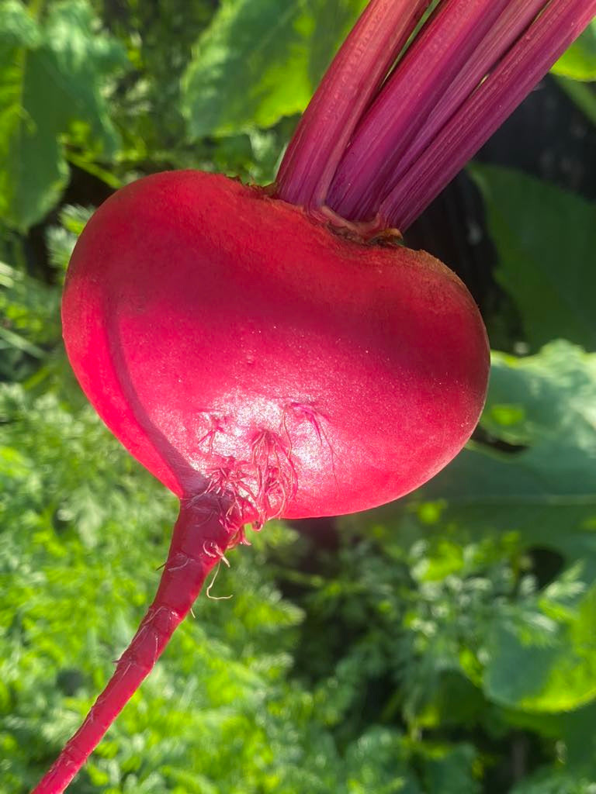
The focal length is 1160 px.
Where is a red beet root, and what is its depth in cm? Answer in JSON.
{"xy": [269, 350], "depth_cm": 20.8}
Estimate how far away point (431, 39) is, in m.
0.21
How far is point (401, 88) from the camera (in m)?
0.22
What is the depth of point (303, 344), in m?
0.21
